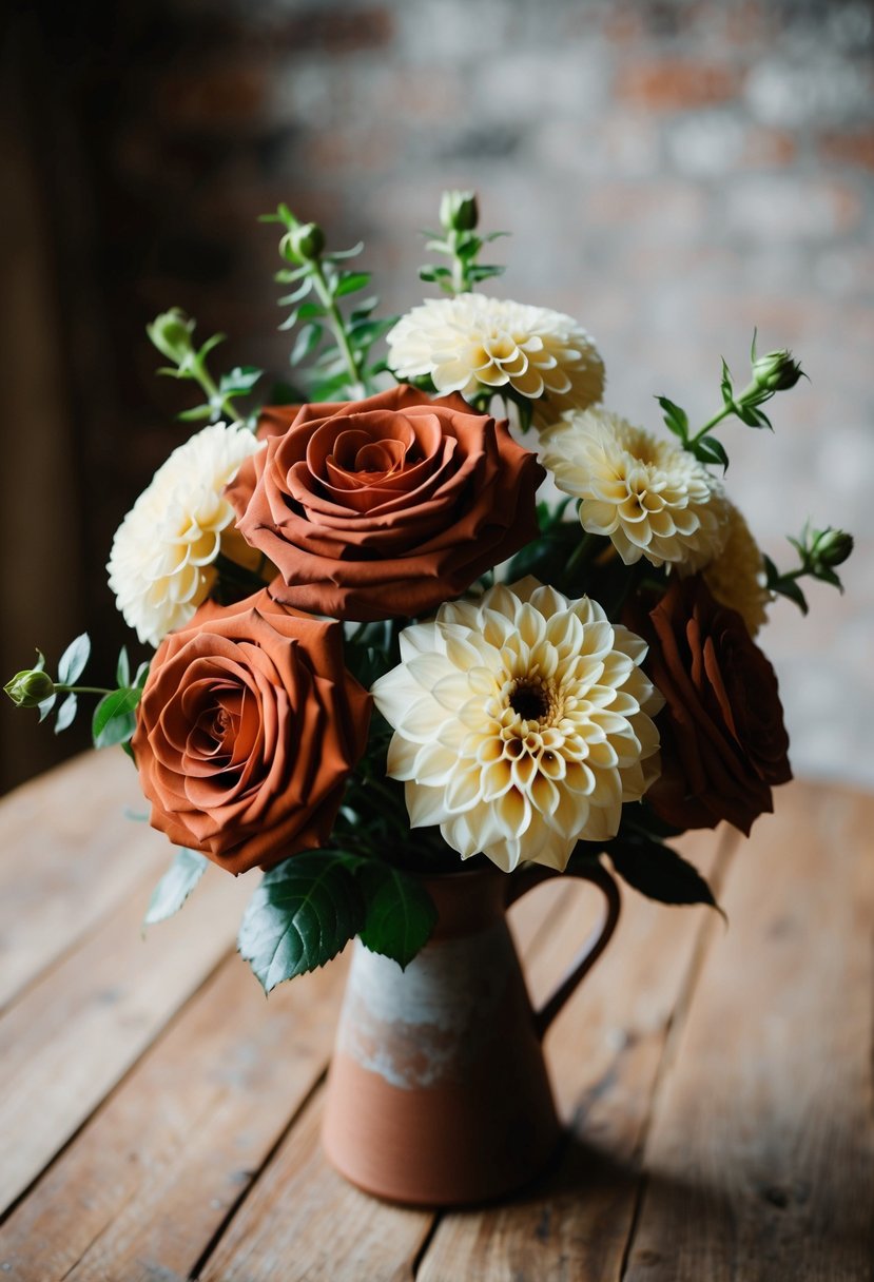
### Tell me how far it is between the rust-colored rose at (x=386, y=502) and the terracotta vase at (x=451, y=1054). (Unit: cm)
24.0

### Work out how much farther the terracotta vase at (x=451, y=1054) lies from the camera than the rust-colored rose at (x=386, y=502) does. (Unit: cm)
10.9

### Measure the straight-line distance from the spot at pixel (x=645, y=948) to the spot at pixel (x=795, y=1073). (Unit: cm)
12.7

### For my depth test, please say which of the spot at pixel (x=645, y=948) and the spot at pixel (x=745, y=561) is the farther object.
spot at pixel (x=645, y=948)

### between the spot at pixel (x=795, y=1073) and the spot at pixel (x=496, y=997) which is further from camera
spot at pixel (x=795, y=1073)

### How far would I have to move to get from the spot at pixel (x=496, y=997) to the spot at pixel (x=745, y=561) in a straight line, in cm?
20.2

